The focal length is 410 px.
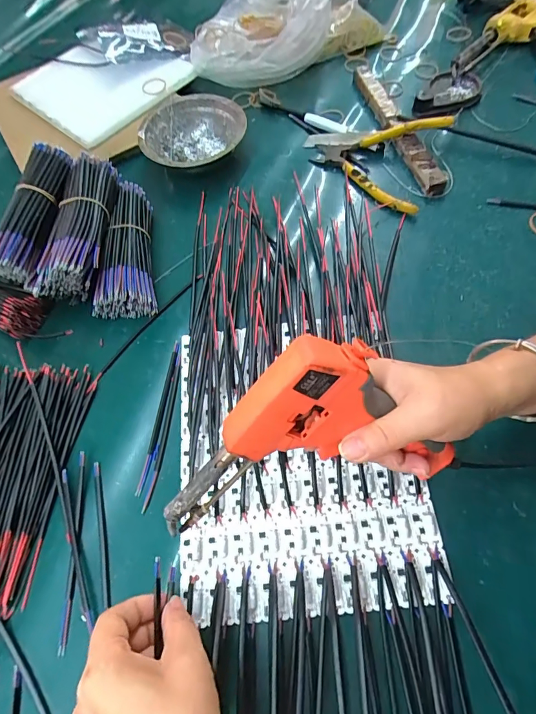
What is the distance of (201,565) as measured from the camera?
12.27 inches

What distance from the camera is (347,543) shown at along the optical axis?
0.310 m

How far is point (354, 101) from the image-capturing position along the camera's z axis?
56.5 centimetres

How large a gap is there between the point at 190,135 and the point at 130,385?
0.334 metres

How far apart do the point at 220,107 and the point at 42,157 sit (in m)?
0.217

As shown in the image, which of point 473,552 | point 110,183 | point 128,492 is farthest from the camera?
point 110,183

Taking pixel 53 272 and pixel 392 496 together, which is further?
pixel 53 272

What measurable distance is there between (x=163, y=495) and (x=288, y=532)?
0.108 meters

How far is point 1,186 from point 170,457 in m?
0.408

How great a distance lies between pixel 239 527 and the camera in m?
0.322

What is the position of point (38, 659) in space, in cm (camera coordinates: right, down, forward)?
(-16.6, 21.9, 29.5)

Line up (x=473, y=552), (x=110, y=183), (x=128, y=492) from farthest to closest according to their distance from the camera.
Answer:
(x=110, y=183) > (x=128, y=492) > (x=473, y=552)

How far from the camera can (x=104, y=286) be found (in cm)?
39.5

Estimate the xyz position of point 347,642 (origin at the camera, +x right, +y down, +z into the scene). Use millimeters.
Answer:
(55, 198, 284)

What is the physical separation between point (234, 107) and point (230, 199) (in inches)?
4.45

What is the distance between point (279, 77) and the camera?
0.524m

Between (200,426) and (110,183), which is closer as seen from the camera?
(200,426)

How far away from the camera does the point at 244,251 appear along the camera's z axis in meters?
0.439

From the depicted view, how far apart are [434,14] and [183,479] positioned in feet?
2.630

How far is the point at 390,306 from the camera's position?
396 mm

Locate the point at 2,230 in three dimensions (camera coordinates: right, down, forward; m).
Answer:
(-0.249, -0.119, 0.383)

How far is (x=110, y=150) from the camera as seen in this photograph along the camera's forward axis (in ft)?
1.630

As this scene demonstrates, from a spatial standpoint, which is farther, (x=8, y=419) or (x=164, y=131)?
(x=164, y=131)
